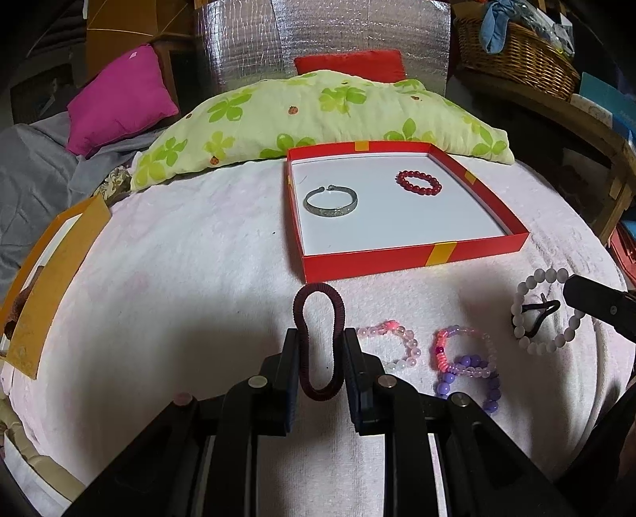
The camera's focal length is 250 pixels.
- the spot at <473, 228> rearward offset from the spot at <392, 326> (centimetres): 6.8
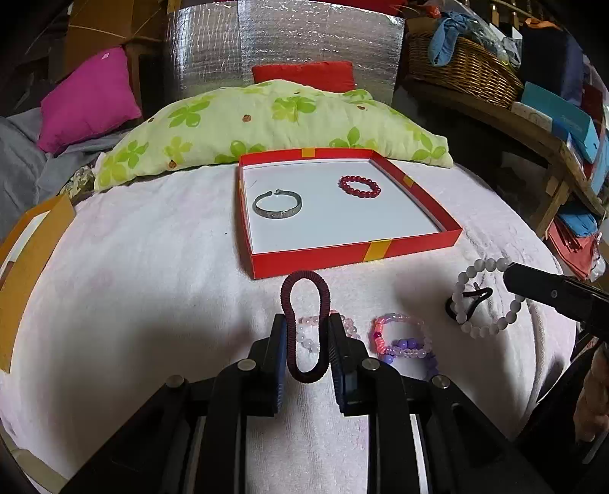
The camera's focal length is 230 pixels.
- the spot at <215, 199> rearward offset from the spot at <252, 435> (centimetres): 19.1
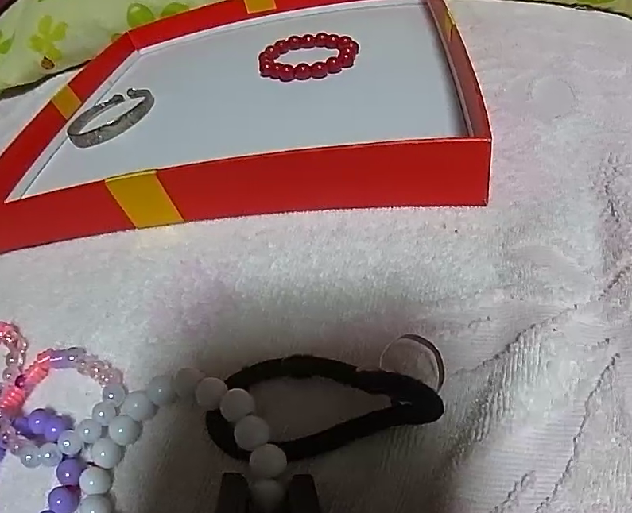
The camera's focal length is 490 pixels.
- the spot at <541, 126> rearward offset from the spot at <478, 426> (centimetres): 9.8
